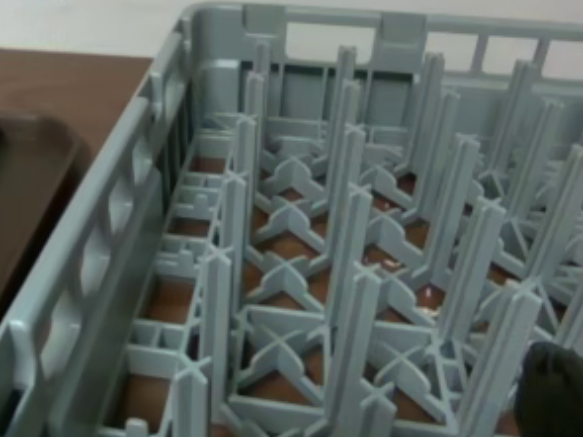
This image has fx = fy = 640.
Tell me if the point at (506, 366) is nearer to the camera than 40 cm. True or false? True.
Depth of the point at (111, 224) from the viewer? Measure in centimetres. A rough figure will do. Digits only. 27
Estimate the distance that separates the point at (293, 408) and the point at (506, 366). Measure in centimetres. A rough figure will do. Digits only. 8
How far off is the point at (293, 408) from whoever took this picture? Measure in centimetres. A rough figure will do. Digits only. 27
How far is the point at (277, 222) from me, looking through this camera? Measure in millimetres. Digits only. 387
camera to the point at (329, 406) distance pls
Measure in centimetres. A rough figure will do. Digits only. 27
